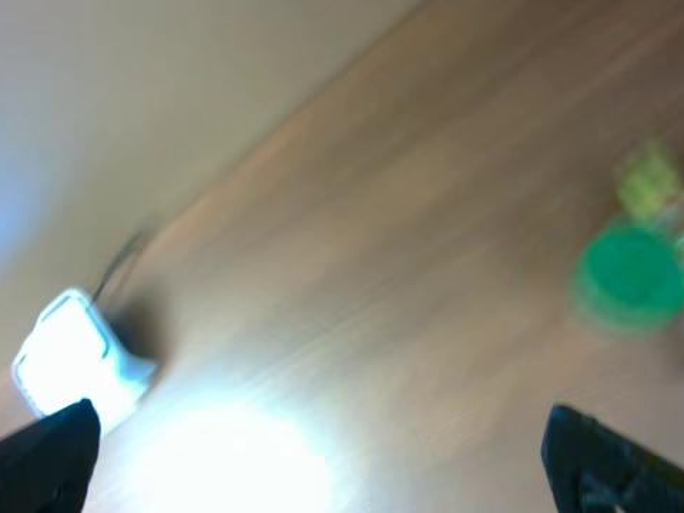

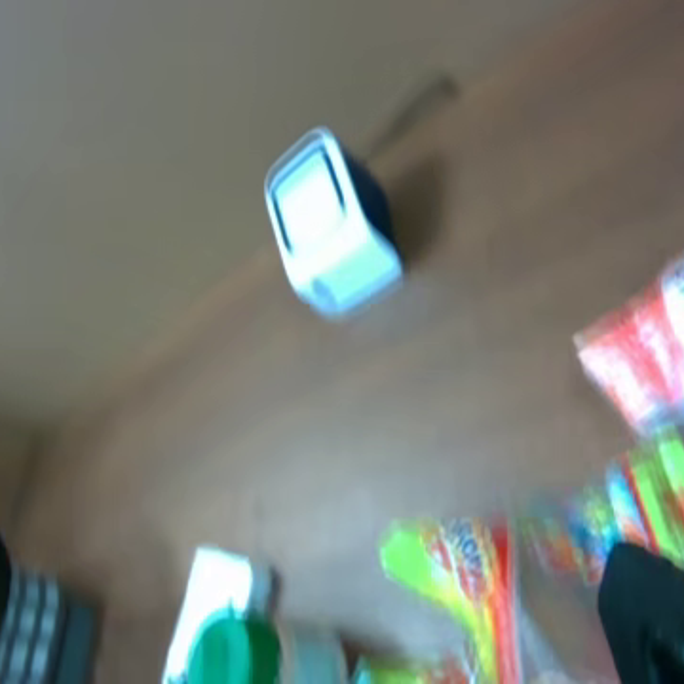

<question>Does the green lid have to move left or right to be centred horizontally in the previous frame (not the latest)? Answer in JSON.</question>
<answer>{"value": "left"}</answer>
